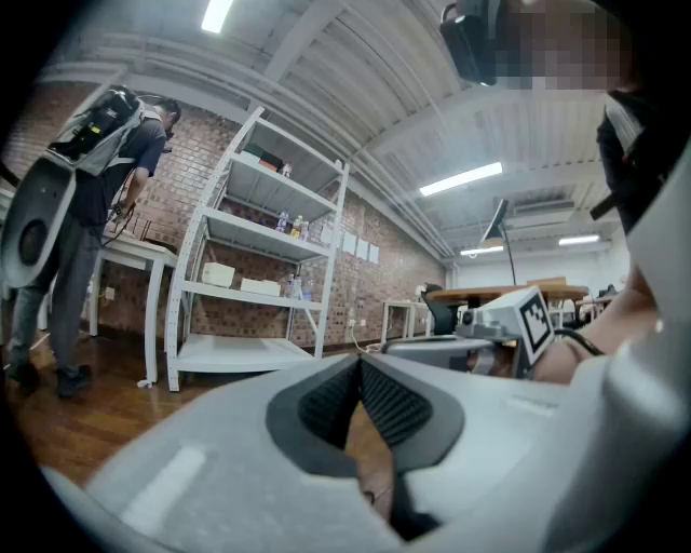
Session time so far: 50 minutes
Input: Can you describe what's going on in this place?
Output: This is an indoor workspace seen through a wide, fisheye-like view, with a gripper in the foreground. A person wearing a backpack stands at a table on the left, near a tall shelving unit, and another person is close by on the right. Further back there are more tables and a lamp under bright ceiling lights.
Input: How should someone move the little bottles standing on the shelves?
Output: Keep them upright and grip gently.
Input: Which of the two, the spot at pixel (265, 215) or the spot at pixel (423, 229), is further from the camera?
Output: The spot at pixel (423, 229).
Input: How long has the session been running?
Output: The session has been running for 50 minutes.
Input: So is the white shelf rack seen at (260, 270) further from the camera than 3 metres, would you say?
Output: No.
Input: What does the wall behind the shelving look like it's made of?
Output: It looks like it's made of brick.
